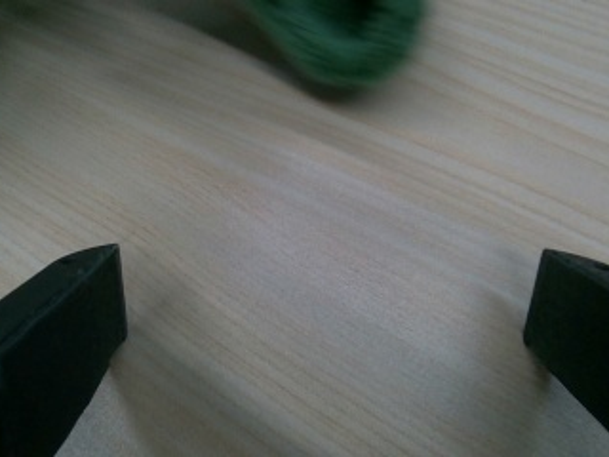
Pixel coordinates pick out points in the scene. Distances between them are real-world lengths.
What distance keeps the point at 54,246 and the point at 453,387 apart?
0.345 ft

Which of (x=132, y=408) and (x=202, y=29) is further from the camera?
(x=202, y=29)

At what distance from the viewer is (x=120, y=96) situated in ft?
0.427

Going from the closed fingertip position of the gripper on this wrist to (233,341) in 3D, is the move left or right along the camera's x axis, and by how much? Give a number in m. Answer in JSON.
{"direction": "left", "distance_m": 0.020}

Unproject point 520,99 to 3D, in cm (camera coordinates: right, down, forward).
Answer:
(6.9, -4.1, 13.6)

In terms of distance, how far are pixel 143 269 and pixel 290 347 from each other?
1.67 inches

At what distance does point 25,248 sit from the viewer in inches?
4.14

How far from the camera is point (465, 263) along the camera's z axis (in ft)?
0.358

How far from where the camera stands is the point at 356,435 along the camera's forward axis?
8.9 centimetres

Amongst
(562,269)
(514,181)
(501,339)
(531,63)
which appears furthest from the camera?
(531,63)

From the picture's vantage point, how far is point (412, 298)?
104 mm

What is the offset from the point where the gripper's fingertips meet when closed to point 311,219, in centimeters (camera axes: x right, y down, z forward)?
(-0.1, -0.9, 0.0)

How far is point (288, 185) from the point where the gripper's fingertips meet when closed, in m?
0.021

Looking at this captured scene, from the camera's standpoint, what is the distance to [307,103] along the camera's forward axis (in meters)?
0.132

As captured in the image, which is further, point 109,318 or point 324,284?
point 324,284

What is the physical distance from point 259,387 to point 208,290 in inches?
1.05

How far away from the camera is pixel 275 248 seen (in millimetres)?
109

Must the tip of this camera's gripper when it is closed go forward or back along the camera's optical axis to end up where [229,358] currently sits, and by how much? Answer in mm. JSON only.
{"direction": "back", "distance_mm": 17}

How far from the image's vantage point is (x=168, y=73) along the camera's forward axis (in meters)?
0.136

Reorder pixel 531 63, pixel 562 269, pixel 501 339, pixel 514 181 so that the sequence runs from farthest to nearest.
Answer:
1. pixel 531 63
2. pixel 514 181
3. pixel 501 339
4. pixel 562 269

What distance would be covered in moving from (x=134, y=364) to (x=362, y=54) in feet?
0.344

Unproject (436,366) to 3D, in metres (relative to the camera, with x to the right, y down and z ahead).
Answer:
(0.030, 0.032, 0.097)

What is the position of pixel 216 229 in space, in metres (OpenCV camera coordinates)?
(-0.024, 0.000, 0.110)

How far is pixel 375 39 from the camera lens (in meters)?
0.125

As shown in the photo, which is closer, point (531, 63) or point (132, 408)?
point (132, 408)

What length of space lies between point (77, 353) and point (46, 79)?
0.354ft

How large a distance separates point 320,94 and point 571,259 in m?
0.087
